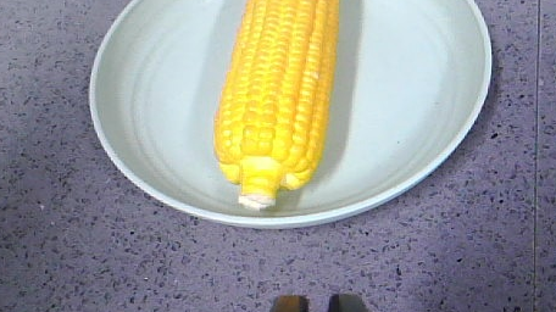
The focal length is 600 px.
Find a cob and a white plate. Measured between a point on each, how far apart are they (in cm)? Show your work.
Cob: pixel (274, 104), depth ~ 25.2 cm
White plate: pixel (412, 73), depth ~ 30.4 cm
Difference across the image ~ 6.9 cm
Depth difference = 30.4 - 25.2 = 5.2 cm
Distance = sqrt(difference across the image**2 + depth difference**2) = sqrt(6.9**2 + 5.2**2) = 8.6 cm
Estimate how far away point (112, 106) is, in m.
0.302
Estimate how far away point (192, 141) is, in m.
0.300
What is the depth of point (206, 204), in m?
0.269
